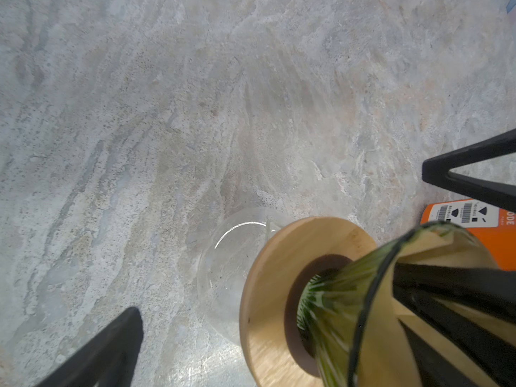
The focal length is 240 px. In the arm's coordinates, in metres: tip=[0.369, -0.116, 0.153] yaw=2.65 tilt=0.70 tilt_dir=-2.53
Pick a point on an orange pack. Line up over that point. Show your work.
Orange pack: pixel (506, 231)
Where the gripper would land: (240, 302)
Gap right in the picture ≈ 0.312 m
Gap up in the picture ≈ 0.025 m
Picture right, in the arm's axes = (cos(yaw), sin(yaw)) = (cos(2.65), sin(2.65)) = (-0.882, 0.472)
Picture up, in the arm's axes = (-sin(yaw), cos(yaw)) = (-0.472, -0.882)
Move = gap right × picture right + gap up × picture up = 0.312 × (-0.882, 0.472) + 0.025 × (-0.472, -0.882) = (-0.287, 0.125) m
Goal = tip + move = (0.369, -0.116) + (-0.287, 0.125) = (0.082, 0.009) m
Length of the move = √((-0.287)² + 0.125²) = 0.313 m
Lined up before the move (within 0.02 m)? 0.313 ≥ 0.02, so no
